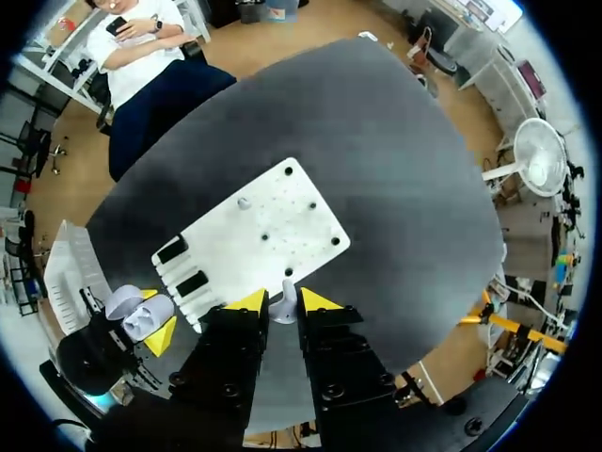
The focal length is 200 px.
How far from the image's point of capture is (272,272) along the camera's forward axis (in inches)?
11.17

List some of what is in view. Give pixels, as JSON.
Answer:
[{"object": "small pale earbud", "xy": [286, 298]}]

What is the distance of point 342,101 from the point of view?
302 millimetres

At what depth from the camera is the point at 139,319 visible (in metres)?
0.10

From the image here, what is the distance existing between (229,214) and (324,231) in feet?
0.47

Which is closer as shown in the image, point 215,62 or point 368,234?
point 368,234

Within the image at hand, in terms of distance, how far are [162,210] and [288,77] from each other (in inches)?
13.08

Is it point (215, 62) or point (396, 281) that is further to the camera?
point (215, 62)

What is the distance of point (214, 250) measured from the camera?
0.936 ft

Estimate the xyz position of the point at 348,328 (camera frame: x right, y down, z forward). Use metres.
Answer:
(0.025, 0.047, 0.074)

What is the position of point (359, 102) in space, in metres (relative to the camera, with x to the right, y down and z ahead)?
(0.127, -0.214, 0.302)

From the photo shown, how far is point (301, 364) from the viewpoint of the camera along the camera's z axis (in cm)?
28.2

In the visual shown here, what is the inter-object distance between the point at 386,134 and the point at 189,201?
354 mm

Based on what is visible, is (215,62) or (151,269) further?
(215,62)

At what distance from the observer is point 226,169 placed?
0.30 meters

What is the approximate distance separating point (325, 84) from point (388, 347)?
1.657 feet

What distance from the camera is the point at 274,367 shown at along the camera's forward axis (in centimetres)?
28.1
